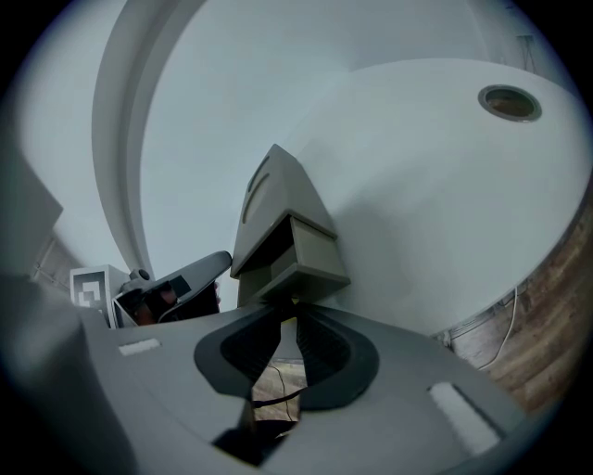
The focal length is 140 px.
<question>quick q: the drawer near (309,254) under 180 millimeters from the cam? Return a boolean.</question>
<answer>True</answer>
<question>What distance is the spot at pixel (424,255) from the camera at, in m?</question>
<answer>0.068 meters.</answer>
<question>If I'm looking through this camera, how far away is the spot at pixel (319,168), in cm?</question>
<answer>20.9 centimeters or so.</answer>
